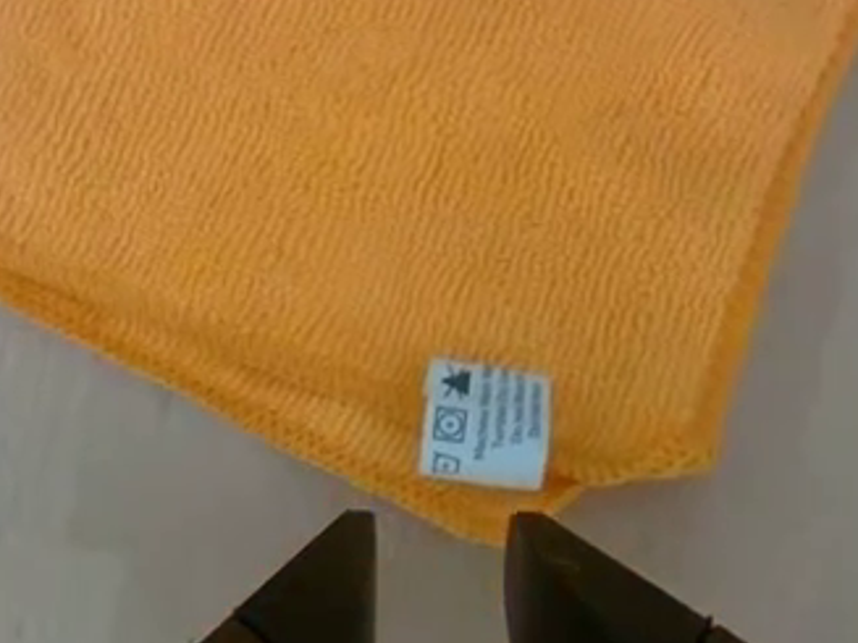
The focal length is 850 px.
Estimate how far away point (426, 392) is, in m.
0.144
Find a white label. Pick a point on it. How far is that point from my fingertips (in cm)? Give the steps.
Where the fingertips would meet: pixel (435, 557), depth ≈ 11.0 cm
White label: pixel (486, 429), depth ≈ 14.1 cm
Ahead = object depth − fingertip depth = 14.1 − 11.0 = 3.1 cm
Right of the fingertips ≈ 1.1 cm
Down from the fingertips ≈ -1.6 cm
Total distance = √(ahead² + right² + down²) = √(3.1² + 1.1² + (-1.6)²) = 3.7 cm
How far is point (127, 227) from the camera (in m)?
0.153
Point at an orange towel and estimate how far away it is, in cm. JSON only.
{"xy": [310, 156], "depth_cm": 15.5}
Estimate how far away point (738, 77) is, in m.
0.152
